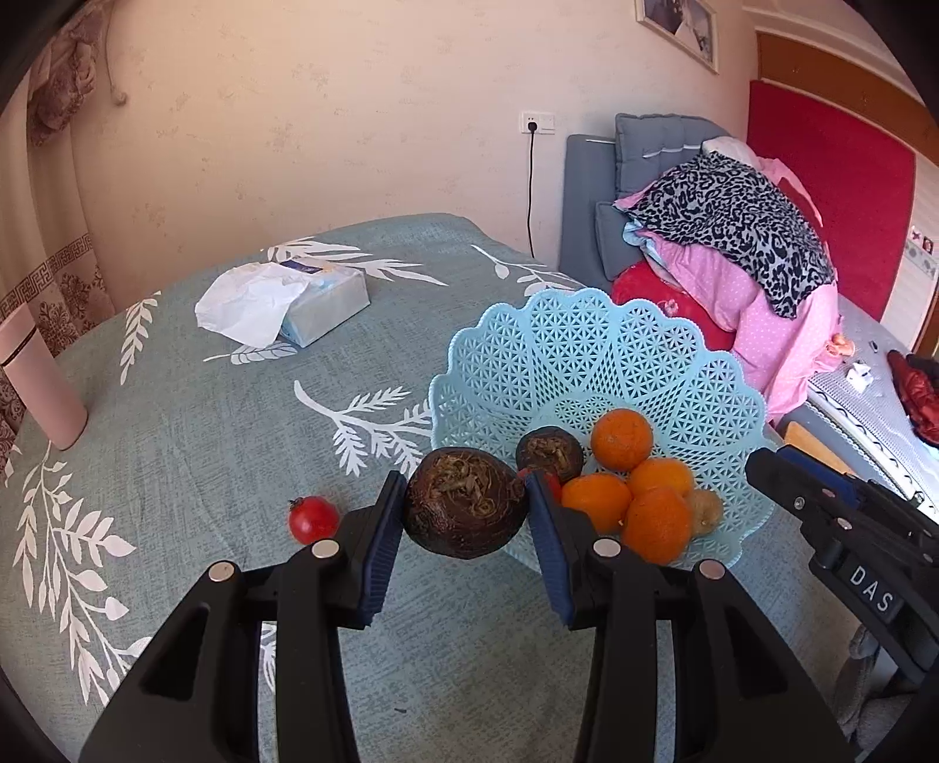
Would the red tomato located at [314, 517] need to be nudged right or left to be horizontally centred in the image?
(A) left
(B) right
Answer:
(B) right
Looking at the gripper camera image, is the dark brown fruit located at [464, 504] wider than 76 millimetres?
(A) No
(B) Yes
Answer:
(A) No
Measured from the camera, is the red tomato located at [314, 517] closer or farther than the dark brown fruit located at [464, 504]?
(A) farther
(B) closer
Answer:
(A) farther
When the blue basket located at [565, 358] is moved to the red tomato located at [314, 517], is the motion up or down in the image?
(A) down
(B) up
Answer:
(A) down
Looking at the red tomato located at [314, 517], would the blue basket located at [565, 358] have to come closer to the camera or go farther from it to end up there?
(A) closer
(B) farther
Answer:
(A) closer
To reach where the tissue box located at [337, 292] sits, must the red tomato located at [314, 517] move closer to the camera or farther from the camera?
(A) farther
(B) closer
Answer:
(A) farther
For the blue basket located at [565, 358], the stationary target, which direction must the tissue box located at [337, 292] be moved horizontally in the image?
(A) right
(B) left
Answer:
(A) right
